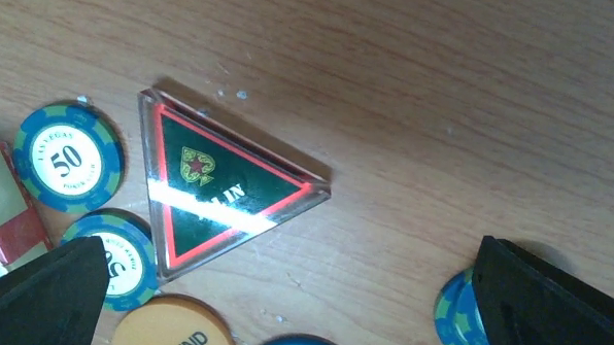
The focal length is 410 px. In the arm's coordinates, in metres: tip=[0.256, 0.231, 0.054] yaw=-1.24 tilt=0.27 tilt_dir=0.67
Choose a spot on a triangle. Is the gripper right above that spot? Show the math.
Triangle: at (217, 188)
Spot straight below the gripper: (301, 193)
Error right in the picture ≈ -0.028 m
Error up in the picture ≈ 0.000 m
Picture right, in the arm's axes = (cos(yaw), sin(yaw)) = (cos(-1.24), sin(-1.24)) = (0.325, -0.946)
Picture up, in the arm's axes = (-sin(yaw), cos(yaw)) = (0.946, 0.325)
Move = error right × picture right + error up × picture up = -0.028 × (0.325, -0.946) + 0.000 × (0.946, 0.325) = (-0.009, 0.026) m
Target = tip + move = (0.256, 0.231) + (-0.009, 0.026) = (0.247, 0.257) m
Distance to move = √((-0.009)² + 0.026²) = 0.028 m
Lined up (within 0.02 m)? 0.028 ≥ 0.02, so no
